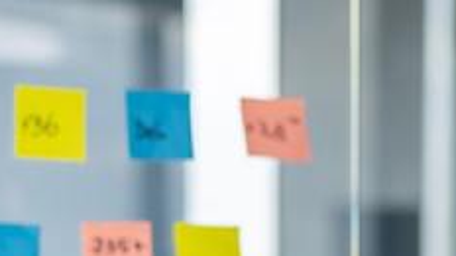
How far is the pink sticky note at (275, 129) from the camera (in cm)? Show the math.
Edge pixels: (242, 128), (308, 128)
True size ≈ 13.1 cm
Size in pixels = 308 - 242 = 66 px
Focal length ≈ 1930 px
Distance = focal length × true size / size in pixels = 1930 × 13.1 / 66 = 383.1 cm
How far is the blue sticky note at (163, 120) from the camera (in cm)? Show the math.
Edge pixels: (159, 89), (159, 160)
True size ≈ 13.8 cm
Size in pixels = 160 - 89 = 71 px
Distance = focal length × true size / size in pixels = 1930 × 13.8 / 71 = 375.1 cm
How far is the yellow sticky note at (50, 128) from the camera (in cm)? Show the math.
Edge pixels: (50, 86), (50, 160)
True size ≈ 14.2 cm
Size in pixels = 160 - 86 = 74 px
Distance = focal length × true size / size in pixels = 1930 × 14.2 / 74 = 370.4 cm
